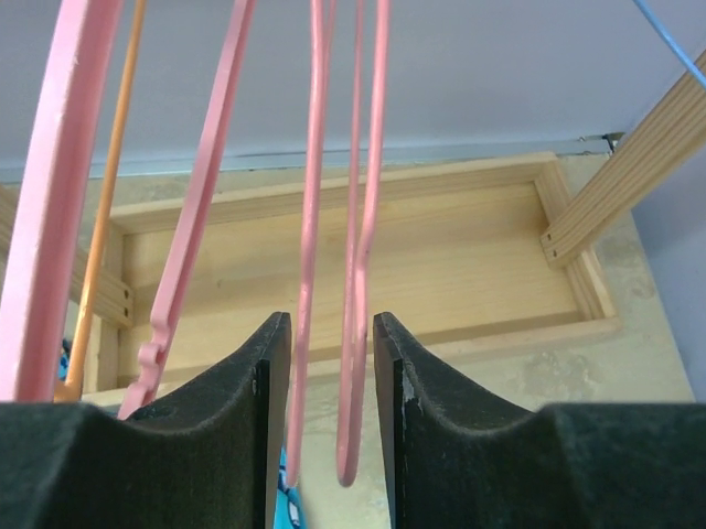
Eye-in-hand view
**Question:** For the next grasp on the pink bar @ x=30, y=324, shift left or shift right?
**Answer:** I'd say left.

